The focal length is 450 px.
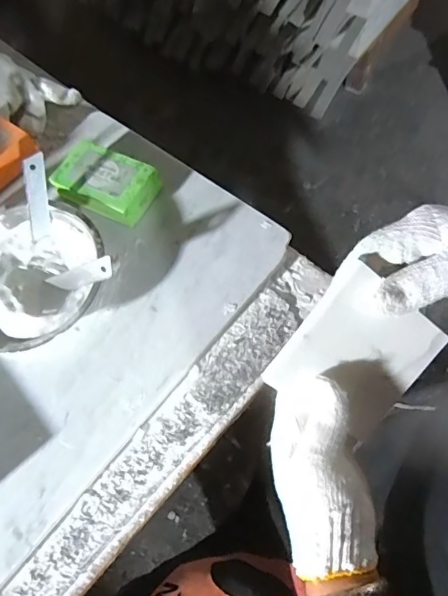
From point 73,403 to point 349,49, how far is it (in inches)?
55.96

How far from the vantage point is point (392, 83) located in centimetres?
164.5

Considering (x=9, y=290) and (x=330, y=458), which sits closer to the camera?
(x=330, y=458)

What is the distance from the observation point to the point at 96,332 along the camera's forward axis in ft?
1.37

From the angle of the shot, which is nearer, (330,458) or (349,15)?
(330,458)

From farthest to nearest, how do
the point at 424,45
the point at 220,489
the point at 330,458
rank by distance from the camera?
the point at 424,45 → the point at 220,489 → the point at 330,458

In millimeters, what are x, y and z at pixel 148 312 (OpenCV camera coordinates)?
(-71, 14, 421)

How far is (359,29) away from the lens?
1.38 meters

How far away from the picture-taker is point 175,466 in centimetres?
37.8

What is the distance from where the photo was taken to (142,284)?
1.426ft

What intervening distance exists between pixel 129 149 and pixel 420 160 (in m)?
1.30

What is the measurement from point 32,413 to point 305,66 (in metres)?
1.33

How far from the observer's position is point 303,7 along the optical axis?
1.27 meters

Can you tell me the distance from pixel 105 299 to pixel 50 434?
13.1 centimetres

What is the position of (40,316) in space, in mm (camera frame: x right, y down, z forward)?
(-157, 16, 392)

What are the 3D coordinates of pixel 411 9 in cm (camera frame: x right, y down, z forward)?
(66.2, -101.8, 160.5)

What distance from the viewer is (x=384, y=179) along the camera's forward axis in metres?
1.52

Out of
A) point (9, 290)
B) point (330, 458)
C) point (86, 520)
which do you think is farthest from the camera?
point (9, 290)

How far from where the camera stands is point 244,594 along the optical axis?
0.41 metres

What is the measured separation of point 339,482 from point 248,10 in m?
1.50

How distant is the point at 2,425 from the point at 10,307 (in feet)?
0.34

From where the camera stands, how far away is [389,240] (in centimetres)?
28.9

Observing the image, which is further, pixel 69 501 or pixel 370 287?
pixel 69 501
